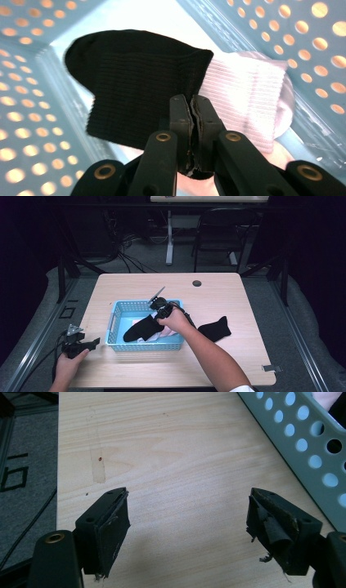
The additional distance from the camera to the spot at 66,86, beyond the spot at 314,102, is 5 cm.
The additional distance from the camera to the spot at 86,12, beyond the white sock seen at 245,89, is 6 cm.
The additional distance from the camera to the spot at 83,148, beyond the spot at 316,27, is 7 cm.
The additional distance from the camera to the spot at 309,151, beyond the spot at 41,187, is 3 cm.
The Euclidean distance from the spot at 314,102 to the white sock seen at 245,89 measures 6 cm.
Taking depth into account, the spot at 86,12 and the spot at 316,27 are 21 cm apart.
